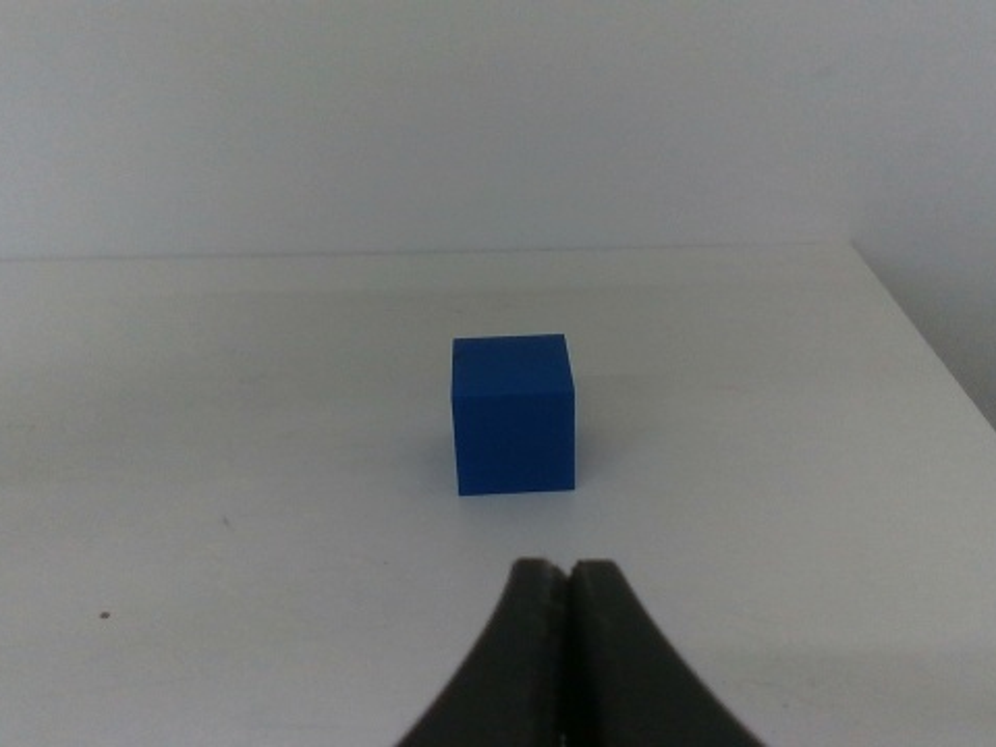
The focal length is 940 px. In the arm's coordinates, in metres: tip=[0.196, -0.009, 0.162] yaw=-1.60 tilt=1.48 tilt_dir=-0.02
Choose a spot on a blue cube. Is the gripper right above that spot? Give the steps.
Blue cube: pixel (513, 418)
Spot straight below the gripper: below the image
Gap right in the image ≈ -0.012 m
Gap up in the image ≈ 0.246 m
Image right, in the arm's axes = (cos(yaw), sin(yaw)) = (cos(-1.60), sin(-1.60)) = (-0.029, -1.000)
Image up, in the arm's axes = (-sin(yaw), cos(yaw)) = (1.000, -0.029)
Move = gap right × image right + gap up × image up = -0.012 × (-0.029, -1.000) + 0.246 × (1.000, -0.029) = (0.246, 0.005) m
New position = tip + move = (0.196, -0.009) + (0.246, 0.005) = (0.442, -0.004) m
Length of the move = √(0.246² + 0.005²) = 0.246 m
Lined up (within 0.02 m)? 0.246 ≥ 0.02, so no
